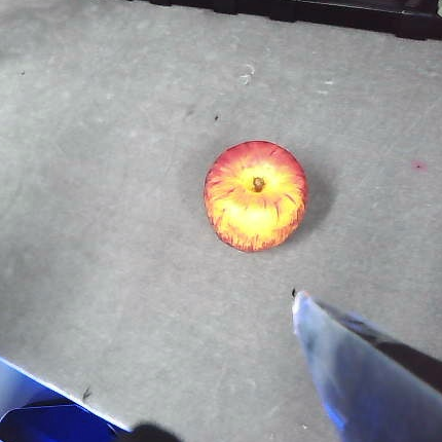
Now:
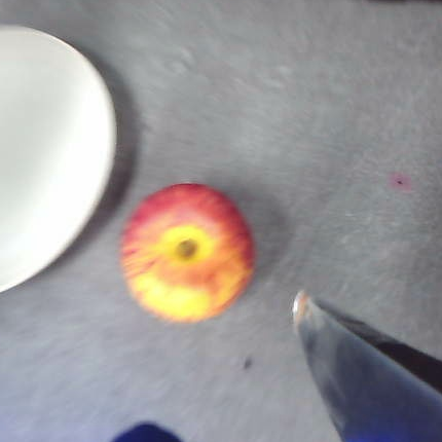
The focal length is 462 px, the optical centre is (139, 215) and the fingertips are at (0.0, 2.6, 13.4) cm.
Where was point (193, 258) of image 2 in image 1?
[262, 190]
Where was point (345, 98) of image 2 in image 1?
[377, 105]
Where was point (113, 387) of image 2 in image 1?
[180, 305]
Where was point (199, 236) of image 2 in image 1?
[268, 175]
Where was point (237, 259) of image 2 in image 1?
[296, 193]
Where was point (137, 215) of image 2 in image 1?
[221, 158]
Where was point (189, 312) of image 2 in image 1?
[256, 231]
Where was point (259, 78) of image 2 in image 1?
[309, 87]
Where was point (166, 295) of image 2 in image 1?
[239, 213]
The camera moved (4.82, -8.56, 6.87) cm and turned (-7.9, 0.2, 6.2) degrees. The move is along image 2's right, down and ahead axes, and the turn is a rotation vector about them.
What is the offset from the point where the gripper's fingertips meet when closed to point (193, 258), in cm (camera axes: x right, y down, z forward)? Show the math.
Match in image 1: (262, 190)
Lens distortion: small
Corrected for the turn = (262, 190) rotated by (7.9, -0.2, -6.2) degrees = (256, 112)
Disparity in y = 112 - 258 = -146 px
Pixels from centre = 112 - 215 = -103 px
Depth = (focal length × move down - pixels from centre × move ahead) / disparity = (462 × (-8.56) - (-103) × 6.87) / (-146) = (-3954.72 - (-707.61)) / (-146) = -3247.11 / (-146) = 22.2 cm
Right of the camera = (x - centre x) × depth / focal length = (193 - 139) × 22.2 / 462 = 2.6 cm
Down from the camera = (y - centre y) × depth / focal length = (258 - 215) × 22.2 / 462 = 2.1 cm
From the fingertips = (right, down, depth) - fingertips = (2.6, 2.1, 22.2) - (0.0, 2.6, 13.4) = (2.6, -0.5, 8.8) cm
Between the fingers? no
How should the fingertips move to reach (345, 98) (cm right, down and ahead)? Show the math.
Match in image 1: (377, 105)
Lens distortion: small
Corrected for the turn = (377, 105) rotated by (7.9, -0.2, -6.2) degrees = (369, 9)
Disparity in y = 9 - 98 = -89 px
Pixels from centre = 9 - 215 = -206 px
Depth = (focal length × move down - pixels from centre × move ahead) / disparity = (462 × (-8.56) - (-206) × 6.87) / (-89) = (-3954.72 - (-1415.22)) / (-89) = -2539.5 / (-89) = 28.5 cm
Right of the camera = (x - centre x) × depth / focal length = (345 - 139) × 28.5 / 462 = 12.7 cm
Down from the camera = (y - centre y) × depth / focal length = (98 - 215) × 28.5 / 462 = -7.2 cm
From the fingertips = (right, down, depth) - fingertips = (12.7, -7.2, 28.5) - (0.0, 2.6, 13.4) = (12.7, -9.8, 15.1) cm
Between the fingers? no
